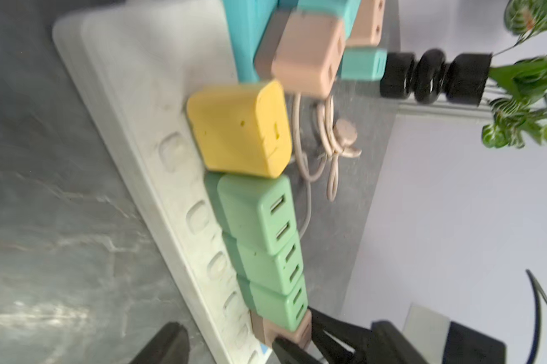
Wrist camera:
If you listed the objects in the order a Hebrew reader scans a line, which comes first, the white power strip @ (x=143, y=51) or the yellow plug @ (x=237, y=115)?

The yellow plug.

If a plate must go to the right of both the white power strip @ (x=143, y=51) and the yellow plug @ (x=237, y=115) in the image, which one must it go beside, the yellow plug @ (x=237, y=115) or the white power strip @ (x=143, y=51)?

The yellow plug.

If the robot collected items in top-down order as shown in the photo, which of the white power strip @ (x=143, y=51) or the yellow plug @ (x=237, y=115) would be collected earlier?

The white power strip.

